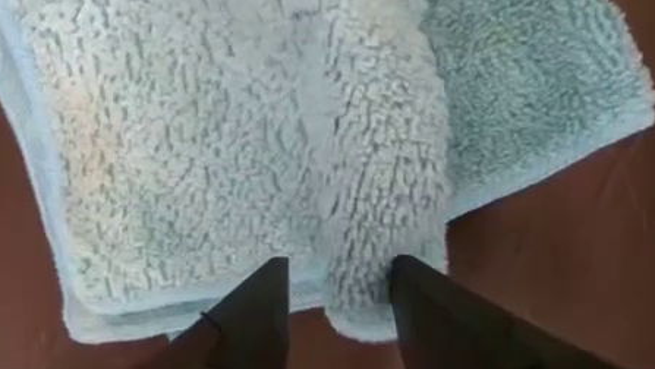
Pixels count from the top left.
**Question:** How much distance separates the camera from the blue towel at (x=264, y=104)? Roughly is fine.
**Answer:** 14cm

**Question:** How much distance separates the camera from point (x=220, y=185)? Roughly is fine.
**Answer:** 14cm

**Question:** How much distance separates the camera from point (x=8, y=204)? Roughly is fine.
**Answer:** 17cm

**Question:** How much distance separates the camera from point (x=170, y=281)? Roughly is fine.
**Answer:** 14cm

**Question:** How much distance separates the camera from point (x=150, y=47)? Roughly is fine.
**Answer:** 14cm

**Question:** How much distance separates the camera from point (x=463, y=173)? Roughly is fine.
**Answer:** 14cm

